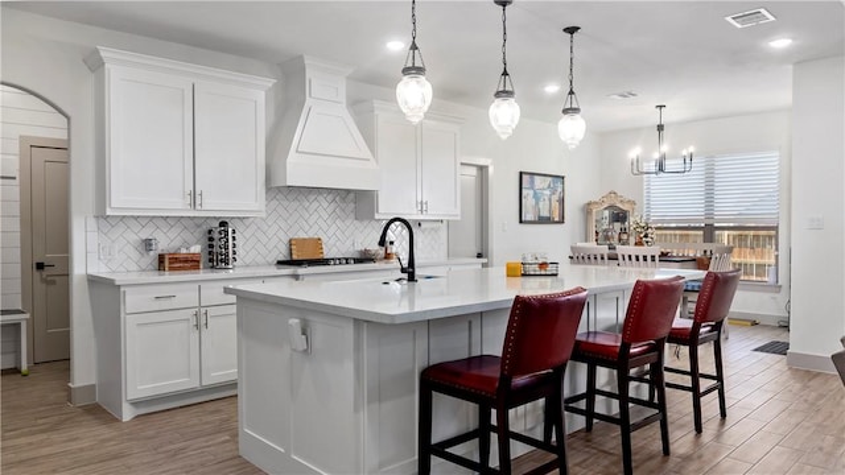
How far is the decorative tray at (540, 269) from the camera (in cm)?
373.0
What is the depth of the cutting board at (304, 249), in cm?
532.4
